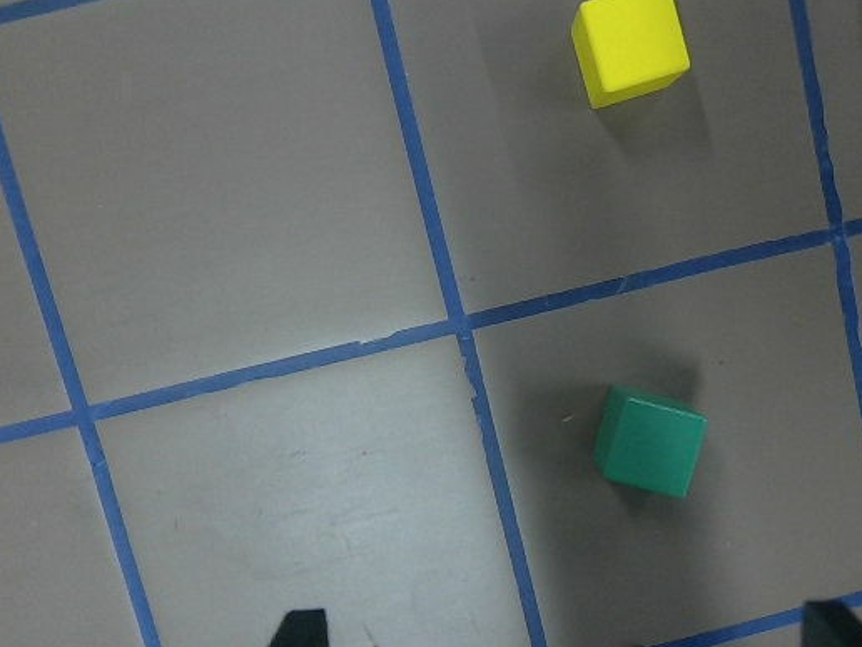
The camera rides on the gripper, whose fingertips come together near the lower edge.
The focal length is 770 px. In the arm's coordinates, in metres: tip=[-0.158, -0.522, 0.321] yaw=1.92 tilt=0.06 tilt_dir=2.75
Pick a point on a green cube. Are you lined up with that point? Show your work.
Green cube: at (650, 442)
Spot straight below the gripper: (501, 400)
Error right in the image ≈ 0.082 m
Error up in the image ≈ -0.019 m
Image right, in the arm's axes = (cos(yaw), sin(yaw)) = (cos(1.92), sin(1.92)) = (-0.342, 0.940)
Image up, in the arm's axes = (-sin(yaw), cos(yaw)) = (-0.940, -0.342)
Move = error right × image right + error up × image up = 0.082 × (-0.342, 0.940) + (-0.019) × (-0.940, -0.342) = (-0.010, 0.084) m
Goal = tip + move = (-0.158, -0.522) + (-0.010, 0.084) = (-0.168, -0.438) m
Distance to move = √((-0.010)² + 0.084²) = 0.085 m
Lined up (within 0.02 m)? 0.085 ≥ 0.02, so no
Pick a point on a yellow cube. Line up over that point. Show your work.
Yellow cube: at (630, 40)
Spot straight below the gripper: (501, 400)
Error right in the image ≈ 0.071 m
Error up in the image ≈ 0.202 m
Image right, in the arm's axes = (cos(yaw), sin(yaw)) = (cos(1.92), sin(1.92)) = (-0.342, 0.940)
Image up, in the arm's axes = (-sin(yaw), cos(yaw)) = (-0.940, -0.342)
Move = error right × image right + error up × image up = 0.071 × (-0.342, 0.940) + 0.202 × (-0.940, -0.342) = (-0.214, -0.002) m
Goal = tip + move = (-0.158, -0.522) + (-0.214, -0.002) = (-0.372, -0.524) m
Distance to move = √((-0.214)² + (-0.002)²) = 0.214 m
Lined up before moving (within 0.02 m)? 0.214 ≥ 0.02, so no
